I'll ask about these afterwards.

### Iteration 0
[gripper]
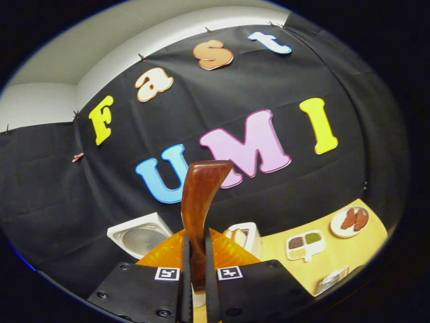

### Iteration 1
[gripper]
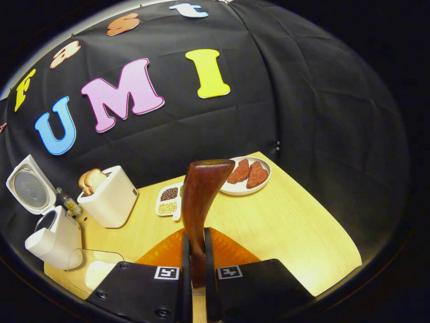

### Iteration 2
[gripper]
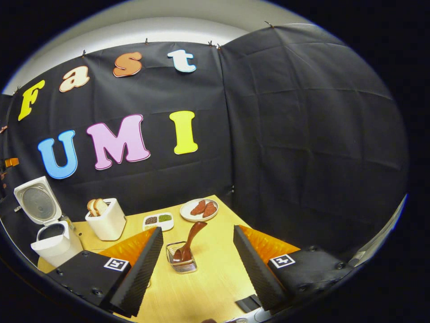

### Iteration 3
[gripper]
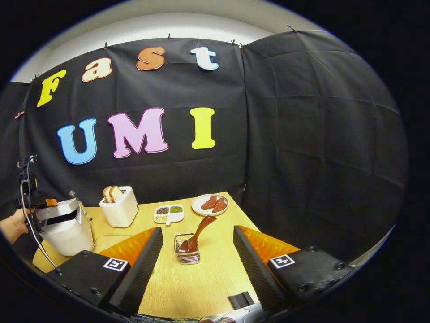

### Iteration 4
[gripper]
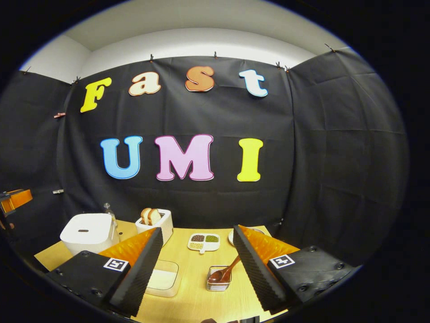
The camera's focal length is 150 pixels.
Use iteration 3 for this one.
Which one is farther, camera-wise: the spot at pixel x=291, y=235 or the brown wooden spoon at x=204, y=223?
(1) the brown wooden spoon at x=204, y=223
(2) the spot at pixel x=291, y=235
2

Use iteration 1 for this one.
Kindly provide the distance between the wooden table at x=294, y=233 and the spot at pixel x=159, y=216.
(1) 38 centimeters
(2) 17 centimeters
1

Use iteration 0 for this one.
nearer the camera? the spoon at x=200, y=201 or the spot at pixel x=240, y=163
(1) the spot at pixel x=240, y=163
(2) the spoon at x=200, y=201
2

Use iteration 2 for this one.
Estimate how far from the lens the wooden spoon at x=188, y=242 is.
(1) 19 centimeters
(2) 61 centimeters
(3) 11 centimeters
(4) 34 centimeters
4

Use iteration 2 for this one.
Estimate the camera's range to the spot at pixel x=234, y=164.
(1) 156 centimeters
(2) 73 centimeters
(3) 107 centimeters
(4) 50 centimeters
3

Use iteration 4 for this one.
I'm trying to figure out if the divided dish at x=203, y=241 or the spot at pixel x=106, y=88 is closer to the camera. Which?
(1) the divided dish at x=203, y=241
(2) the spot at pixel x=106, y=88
1

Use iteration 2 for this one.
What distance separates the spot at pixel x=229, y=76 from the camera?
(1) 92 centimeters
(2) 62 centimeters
1

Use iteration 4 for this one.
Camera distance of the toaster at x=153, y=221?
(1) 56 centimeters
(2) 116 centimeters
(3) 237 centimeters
1

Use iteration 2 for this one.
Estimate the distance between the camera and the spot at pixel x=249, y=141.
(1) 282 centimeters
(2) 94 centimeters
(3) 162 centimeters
2

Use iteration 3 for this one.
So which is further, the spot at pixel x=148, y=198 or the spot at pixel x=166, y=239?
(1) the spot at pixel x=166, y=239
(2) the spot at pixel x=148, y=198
2

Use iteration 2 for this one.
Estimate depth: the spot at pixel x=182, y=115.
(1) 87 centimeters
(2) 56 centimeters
1

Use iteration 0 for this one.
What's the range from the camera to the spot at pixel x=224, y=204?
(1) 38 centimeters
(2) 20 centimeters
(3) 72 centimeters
3

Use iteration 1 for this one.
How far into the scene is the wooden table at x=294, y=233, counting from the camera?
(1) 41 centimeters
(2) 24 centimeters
2

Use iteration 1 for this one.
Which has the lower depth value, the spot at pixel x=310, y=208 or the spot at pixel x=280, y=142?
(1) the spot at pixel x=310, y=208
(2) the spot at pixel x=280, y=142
1

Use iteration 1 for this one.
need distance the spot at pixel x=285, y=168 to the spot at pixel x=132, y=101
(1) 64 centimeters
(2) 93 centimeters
2

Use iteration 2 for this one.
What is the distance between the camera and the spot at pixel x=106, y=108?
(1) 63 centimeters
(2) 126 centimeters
1

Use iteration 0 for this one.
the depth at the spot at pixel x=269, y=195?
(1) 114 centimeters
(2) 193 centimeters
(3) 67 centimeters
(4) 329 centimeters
3

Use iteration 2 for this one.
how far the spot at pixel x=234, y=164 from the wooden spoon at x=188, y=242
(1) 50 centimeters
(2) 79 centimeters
2

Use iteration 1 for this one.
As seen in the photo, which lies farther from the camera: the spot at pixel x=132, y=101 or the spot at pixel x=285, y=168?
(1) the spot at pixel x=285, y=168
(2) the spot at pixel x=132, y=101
1

